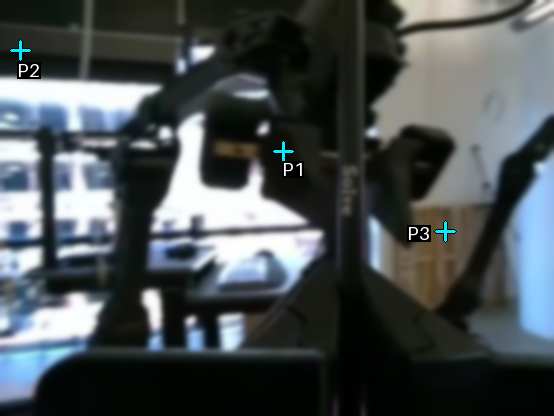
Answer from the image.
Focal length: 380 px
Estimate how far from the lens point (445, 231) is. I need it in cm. 351 cm.
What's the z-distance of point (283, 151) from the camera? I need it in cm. 23 cm.
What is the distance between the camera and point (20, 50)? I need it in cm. 274 cm.
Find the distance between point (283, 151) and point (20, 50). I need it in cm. 325 cm.
